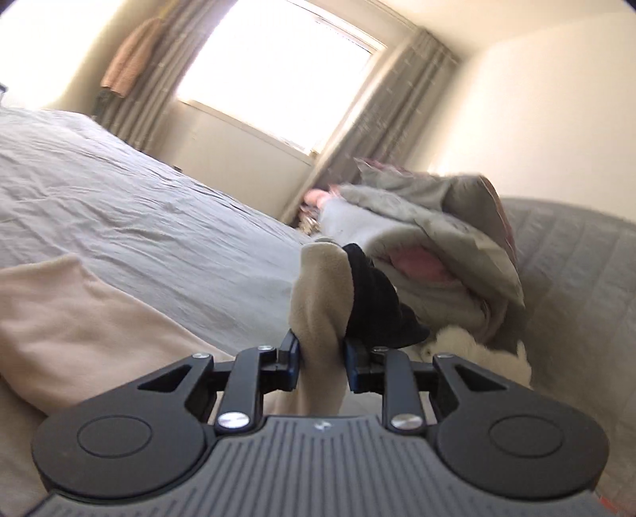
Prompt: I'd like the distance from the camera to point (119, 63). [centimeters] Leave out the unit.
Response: 149.2

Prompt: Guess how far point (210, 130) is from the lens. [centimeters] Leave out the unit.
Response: 216.0

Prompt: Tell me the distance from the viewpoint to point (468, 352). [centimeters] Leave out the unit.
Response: 51.5

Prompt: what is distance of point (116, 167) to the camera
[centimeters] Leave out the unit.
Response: 72.5

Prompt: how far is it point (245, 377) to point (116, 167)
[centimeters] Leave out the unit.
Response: 95.4

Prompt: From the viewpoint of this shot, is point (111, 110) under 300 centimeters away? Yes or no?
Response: yes

